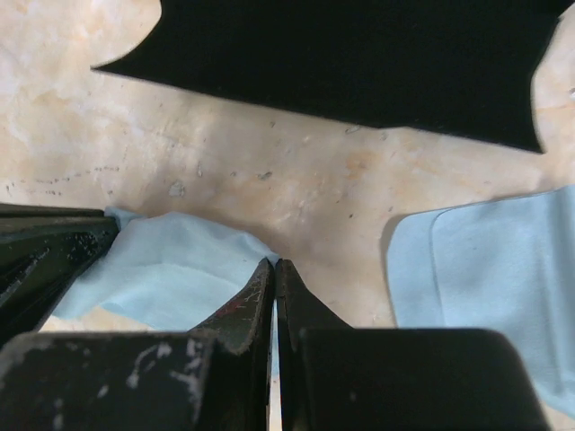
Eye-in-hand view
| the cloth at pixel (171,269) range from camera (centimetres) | 16.4 |
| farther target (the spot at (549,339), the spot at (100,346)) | spot at (549,339) |
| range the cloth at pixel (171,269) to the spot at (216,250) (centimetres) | 2.5 |
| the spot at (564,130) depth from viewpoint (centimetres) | 13.4 |
